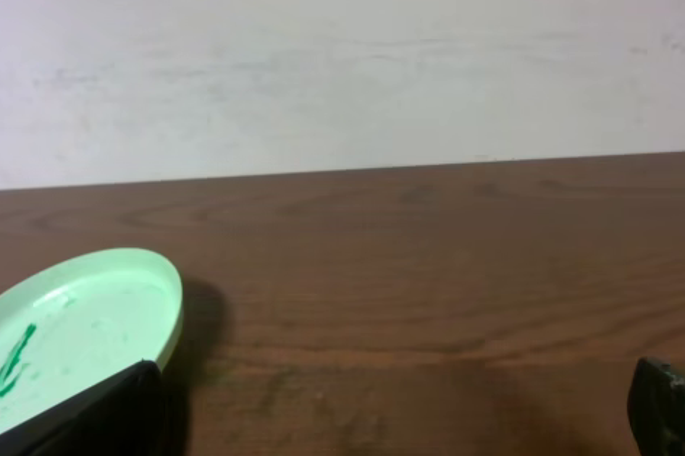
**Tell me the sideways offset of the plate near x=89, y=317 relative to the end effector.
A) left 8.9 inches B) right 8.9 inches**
A

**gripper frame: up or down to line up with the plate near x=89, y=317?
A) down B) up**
A

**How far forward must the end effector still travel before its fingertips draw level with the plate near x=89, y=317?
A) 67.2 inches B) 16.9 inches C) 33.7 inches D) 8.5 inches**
D

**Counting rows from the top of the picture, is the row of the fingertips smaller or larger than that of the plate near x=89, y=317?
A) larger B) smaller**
A

